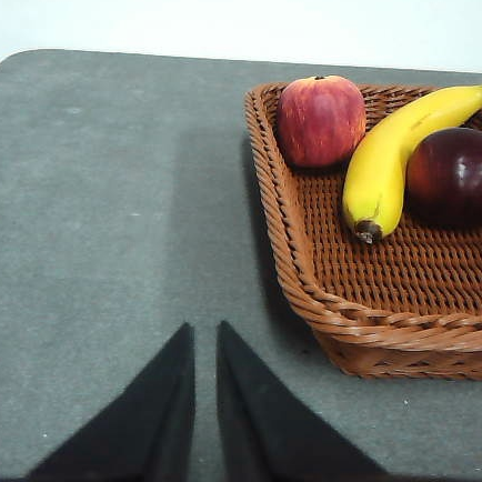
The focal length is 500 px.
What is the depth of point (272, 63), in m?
0.708
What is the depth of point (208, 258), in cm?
33.0
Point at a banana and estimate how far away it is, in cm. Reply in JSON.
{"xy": [392, 149], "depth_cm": 36.1}
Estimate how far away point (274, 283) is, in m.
0.311
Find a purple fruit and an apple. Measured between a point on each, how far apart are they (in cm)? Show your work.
Purple fruit: at (459, 174), depth ≈ 32.2 cm
Apple: at (320, 118), depth ≈ 37.2 cm
Difference across the image ≈ 8.9 cm
Depth difference = 37.2 − 32.2 = 5.0 cm
Straight-line distance = √(difference across the image² + depth difference²) = √(8.9² + 5.0²) = 10.2 cm
